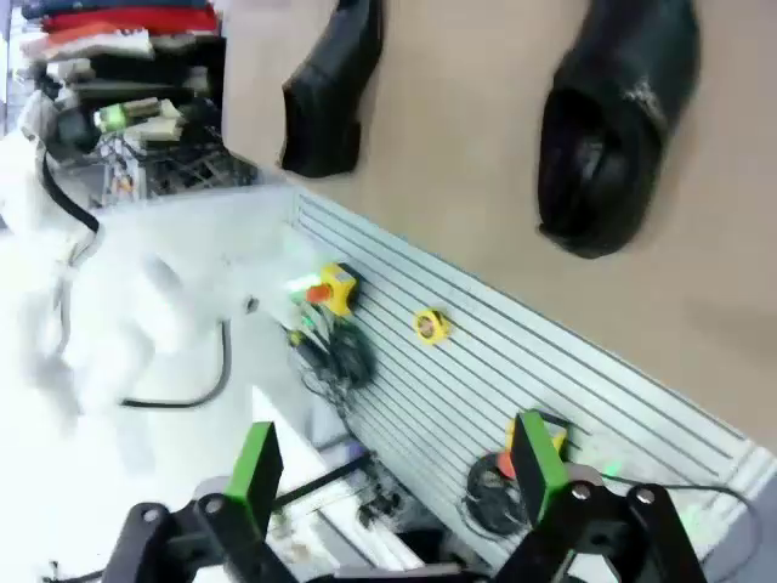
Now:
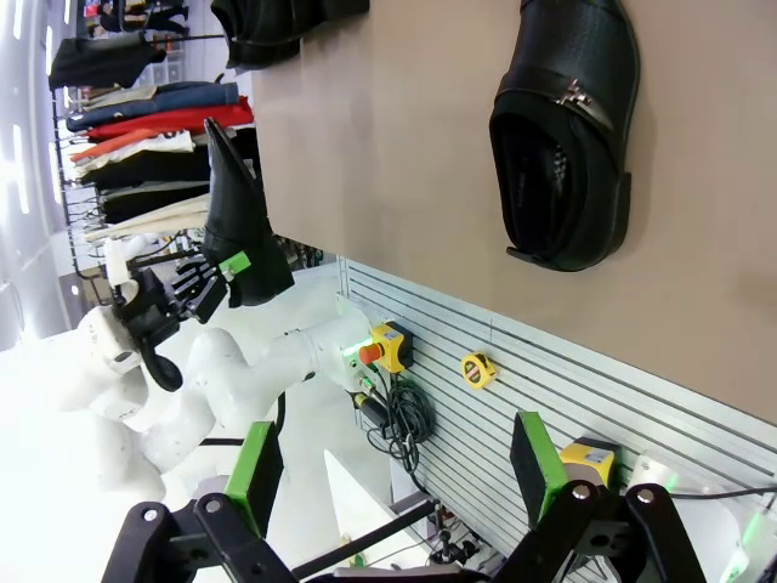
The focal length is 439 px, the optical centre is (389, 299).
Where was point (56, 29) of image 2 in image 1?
out of view
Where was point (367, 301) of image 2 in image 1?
[316, 236]
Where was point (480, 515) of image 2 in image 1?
[409, 468]
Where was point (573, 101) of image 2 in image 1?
[643, 99]
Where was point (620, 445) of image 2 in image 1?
[571, 422]
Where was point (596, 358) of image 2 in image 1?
[560, 335]
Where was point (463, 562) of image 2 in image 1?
[387, 514]
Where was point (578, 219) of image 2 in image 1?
[618, 213]
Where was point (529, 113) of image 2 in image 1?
[597, 98]
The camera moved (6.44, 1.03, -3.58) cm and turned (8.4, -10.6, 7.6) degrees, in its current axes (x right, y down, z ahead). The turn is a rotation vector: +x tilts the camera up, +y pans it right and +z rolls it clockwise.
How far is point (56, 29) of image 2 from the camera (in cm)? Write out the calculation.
Same point in image 1: out of view, so can't triangulate
Estimated depth ≈ 367.6 cm
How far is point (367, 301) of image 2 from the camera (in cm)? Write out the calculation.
Same point in image 1: (316, 236)
Lens distortion: small
Corrected for the turn = (316, 236) rotated by (-8.4, 10.6, -7.6) degrees = (395, 306)
Parallax in x = 395 − 367 = 28 px
Pixels from centre = 395 − 389 = 6 px
Depth = (focal length × move right − pixels from centre × move ahead) ÷ parallax = (439 × 6.44 − 6 × (-3.58)) ÷ 28 = (2827.16 − (-21.48)) ÷ 28 = 2848.64 ÷ 28 = 101.7 cm
